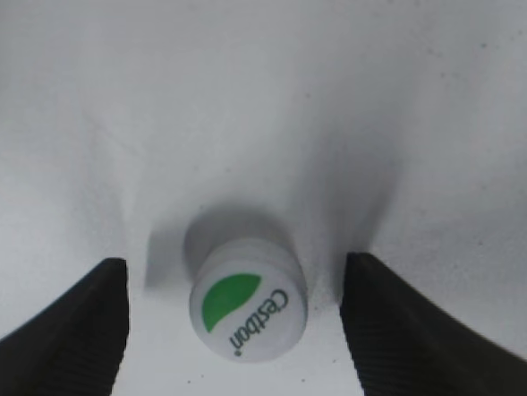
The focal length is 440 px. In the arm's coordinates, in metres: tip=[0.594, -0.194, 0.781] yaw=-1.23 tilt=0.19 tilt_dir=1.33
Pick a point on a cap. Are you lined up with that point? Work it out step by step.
Cap: at (248, 313)
Where the gripper would land: (238, 291)
Offset right in the image ≈ 0.004 m
Offset up in the image ≈ 0.003 m
Image right, in the arm's axes = (cos(yaw), sin(yaw)) = (cos(-1.23), sin(-1.23)) = (0.334, -0.942)
Image up, in the arm's axes = (-sin(yaw), cos(yaw)) = (0.942, 0.334)
Move = offset right · image right + offset up · image up = 0.004 · (0.334, -0.942) + 0.003 · (0.942, 0.334) = (0.004, -0.003) m
New position = tip + move = (0.594, -0.194) + (0.004, -0.003) = (0.598, -0.197) m
Distance to move = √(0.004² + (-0.003)²) = 0.005 m
Lined up (within 0.02 m)? 0.005 < 0.02, so yes
